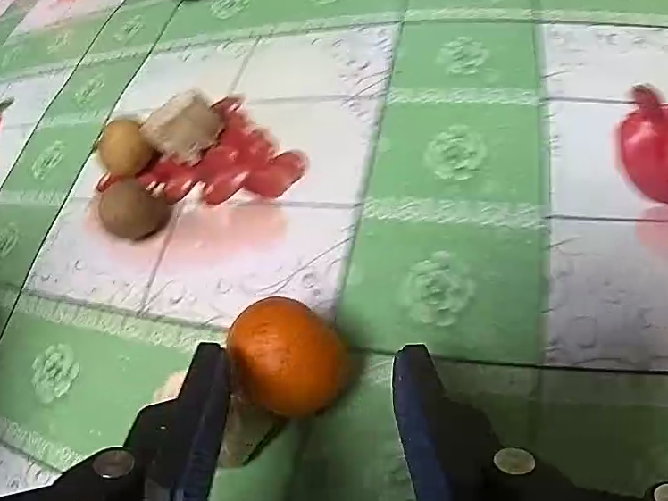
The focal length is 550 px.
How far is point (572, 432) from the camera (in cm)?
11.6
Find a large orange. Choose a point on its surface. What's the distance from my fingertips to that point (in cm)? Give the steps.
Where the fingertips would meet: pixel (312, 369), depth ≈ 12.9 cm
Large orange: pixel (289, 358), depth ≈ 12.4 cm
Forward = object depth - fingertip depth = 12.4 - 12.9 = -0.5 cm
Right of the fingertips ≈ -0.5 cm
Down from the fingertips ≈ -0.4 cm
Straight-line distance = √(forward² + right² + down²) = √((-0.5)² + (-0.5)² + (-0.4)²) = 0.8 cm
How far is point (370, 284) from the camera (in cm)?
15.8
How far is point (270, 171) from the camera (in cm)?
19.6
